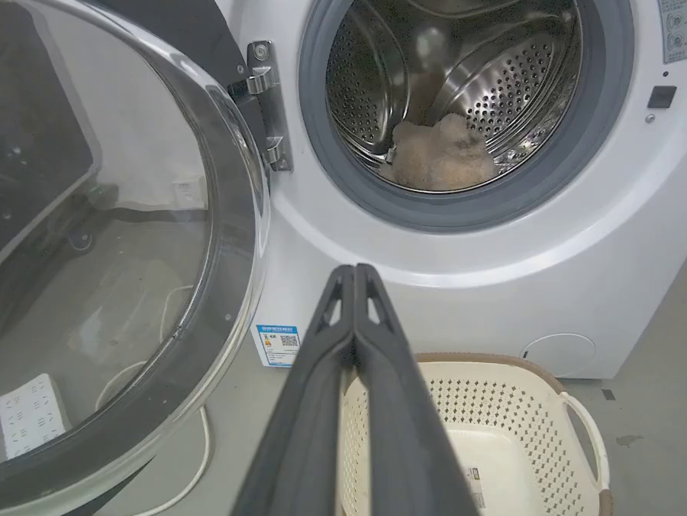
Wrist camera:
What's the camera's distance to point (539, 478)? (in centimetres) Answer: The distance between the lens and point (539, 478) is 50.5 centimetres.
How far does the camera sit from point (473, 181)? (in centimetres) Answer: The estimated depth of point (473, 181) from the camera is 58.8 centimetres.
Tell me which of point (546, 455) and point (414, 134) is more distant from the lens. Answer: Of point (546, 455) and point (414, 134), the one farther from the camera is point (414, 134).
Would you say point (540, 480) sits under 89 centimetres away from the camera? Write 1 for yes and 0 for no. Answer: 1
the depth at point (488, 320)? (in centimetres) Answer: Point (488, 320) appears at a camera distance of 55.0 centimetres.
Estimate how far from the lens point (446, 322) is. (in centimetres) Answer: The z-distance from the camera to point (446, 322) is 56.5 centimetres.
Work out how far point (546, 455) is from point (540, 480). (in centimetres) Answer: The distance of point (546, 455) from point (540, 480) is about 4.0 centimetres.
